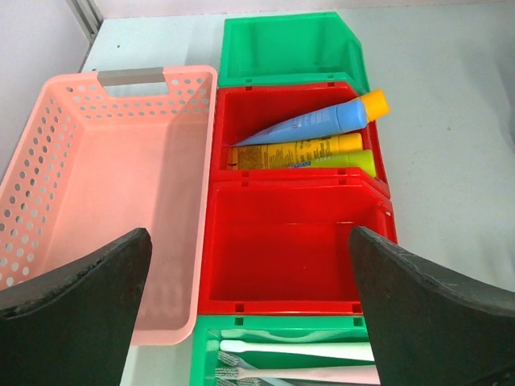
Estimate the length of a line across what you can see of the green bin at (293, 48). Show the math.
True size ~ 18.2 cm
Edge pixels: (222, 46), (362, 53)
Apparent size = sqrt((362 - 222)**2 + (53 - 46)**2) = 140 px
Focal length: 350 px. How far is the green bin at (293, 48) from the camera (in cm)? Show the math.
Depth = focal length * true size / apparent size = 350 * 18.2 / 140 = 45.5 cm
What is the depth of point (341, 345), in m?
0.276
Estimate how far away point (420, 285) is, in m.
0.086
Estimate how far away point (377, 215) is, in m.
0.329
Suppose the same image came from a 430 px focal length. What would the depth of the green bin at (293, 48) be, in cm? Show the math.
Depth = focal length * true size / apparent size = 430 * 18.2 / 140 = 55.9 cm
